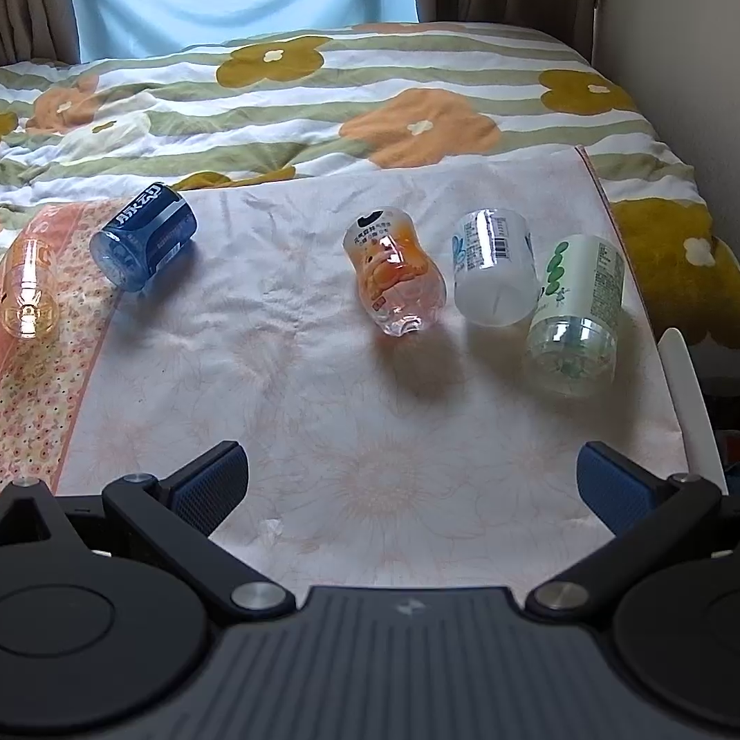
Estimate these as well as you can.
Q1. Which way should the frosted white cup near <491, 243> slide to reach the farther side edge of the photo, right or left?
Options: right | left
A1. left

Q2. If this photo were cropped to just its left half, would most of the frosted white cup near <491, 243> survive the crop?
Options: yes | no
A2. no

